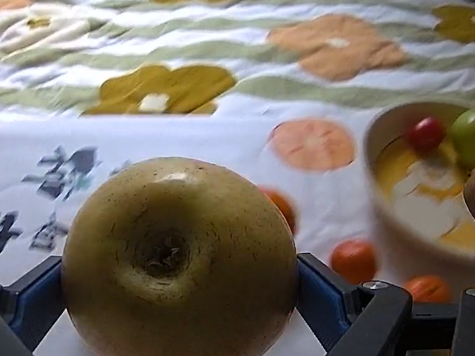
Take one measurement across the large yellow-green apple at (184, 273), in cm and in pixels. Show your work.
Physical size ≈ 6.3 cm
Edge pixels: (61, 273), (297, 273)
Apparent size = 297 − 61 = 236 px
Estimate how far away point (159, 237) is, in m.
0.114
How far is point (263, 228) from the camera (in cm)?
11.7
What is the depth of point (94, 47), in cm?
102.6
